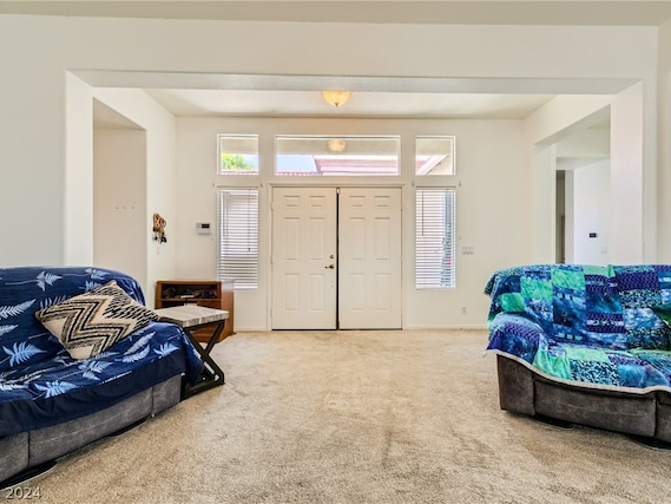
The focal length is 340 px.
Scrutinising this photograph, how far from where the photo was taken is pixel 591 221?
5884 mm

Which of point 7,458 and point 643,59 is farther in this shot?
point 643,59

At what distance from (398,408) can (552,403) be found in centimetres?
99

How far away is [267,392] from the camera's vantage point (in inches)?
109

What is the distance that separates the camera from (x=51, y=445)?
5.90 feet

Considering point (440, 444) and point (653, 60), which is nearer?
point (440, 444)

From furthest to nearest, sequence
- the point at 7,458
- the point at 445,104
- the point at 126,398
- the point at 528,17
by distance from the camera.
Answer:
the point at 445,104 > the point at 528,17 > the point at 126,398 > the point at 7,458

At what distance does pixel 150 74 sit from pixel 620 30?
152 inches

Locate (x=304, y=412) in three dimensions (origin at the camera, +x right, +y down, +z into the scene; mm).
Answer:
(-213, 1126, 2423)

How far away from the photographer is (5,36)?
274 cm

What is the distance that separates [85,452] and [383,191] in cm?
399

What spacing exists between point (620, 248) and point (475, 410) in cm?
202

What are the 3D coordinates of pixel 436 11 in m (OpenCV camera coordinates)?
(0.77, -1.83, 2.60)

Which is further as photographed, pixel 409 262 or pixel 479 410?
pixel 409 262

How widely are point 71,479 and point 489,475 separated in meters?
2.11

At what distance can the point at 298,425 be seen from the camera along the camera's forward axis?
7.38ft

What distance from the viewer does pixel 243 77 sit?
2.86 m

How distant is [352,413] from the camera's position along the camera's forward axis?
240 centimetres

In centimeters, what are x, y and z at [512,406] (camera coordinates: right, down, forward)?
(119, 104, 228)

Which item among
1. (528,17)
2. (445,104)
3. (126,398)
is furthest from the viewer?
(445,104)

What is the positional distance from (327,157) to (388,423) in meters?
3.58

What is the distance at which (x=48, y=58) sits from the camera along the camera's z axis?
108 inches

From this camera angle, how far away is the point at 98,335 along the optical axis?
2.23 m
